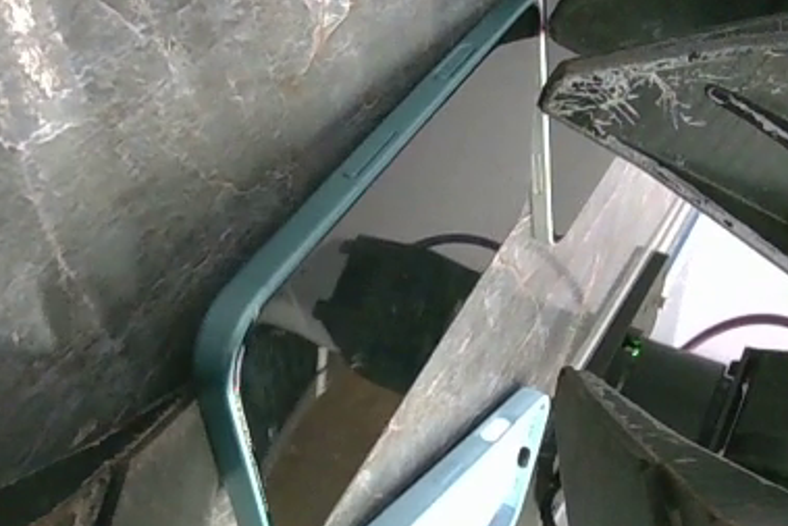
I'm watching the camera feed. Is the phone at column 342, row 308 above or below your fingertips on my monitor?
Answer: above
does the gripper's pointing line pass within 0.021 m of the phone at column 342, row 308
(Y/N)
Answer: Y
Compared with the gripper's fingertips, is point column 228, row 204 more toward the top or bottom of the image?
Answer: top
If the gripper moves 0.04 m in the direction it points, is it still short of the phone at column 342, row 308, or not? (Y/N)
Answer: N
